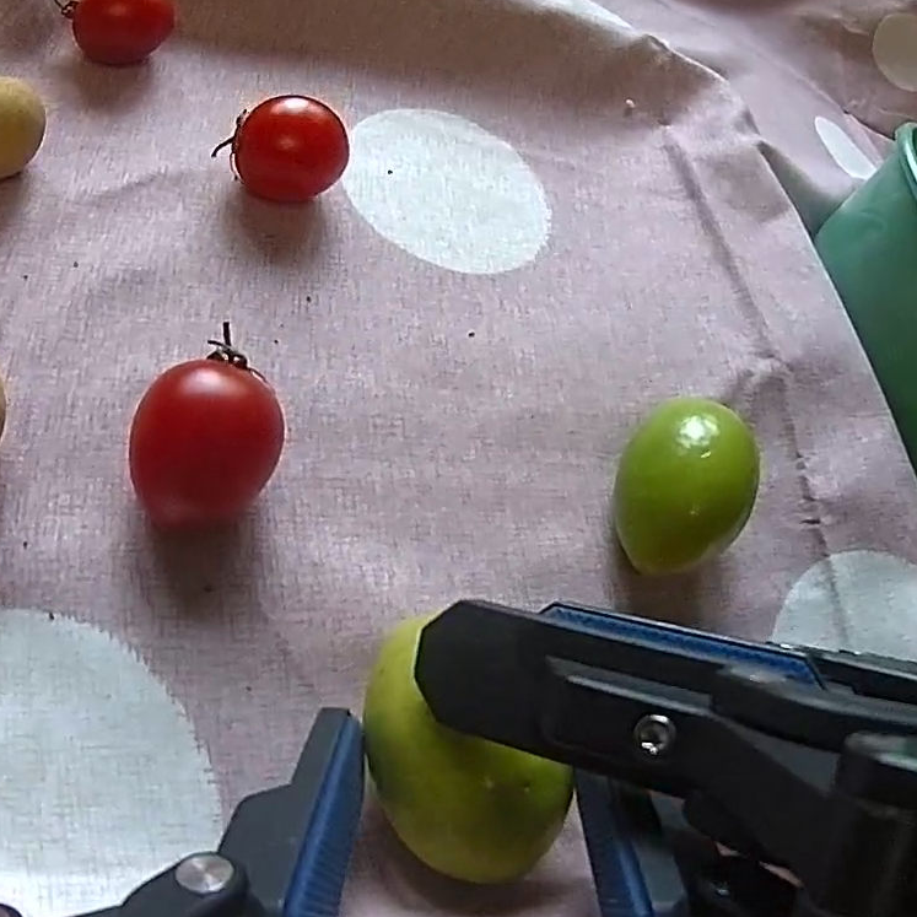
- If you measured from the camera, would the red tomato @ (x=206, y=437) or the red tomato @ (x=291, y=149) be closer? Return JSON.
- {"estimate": "red tomato @ (x=206, y=437)"}
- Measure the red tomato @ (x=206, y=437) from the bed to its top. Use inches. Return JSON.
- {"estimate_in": 1}
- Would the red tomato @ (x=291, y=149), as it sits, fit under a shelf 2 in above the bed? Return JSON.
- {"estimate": true}
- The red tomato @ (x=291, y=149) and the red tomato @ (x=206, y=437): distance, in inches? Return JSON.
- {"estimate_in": 3}
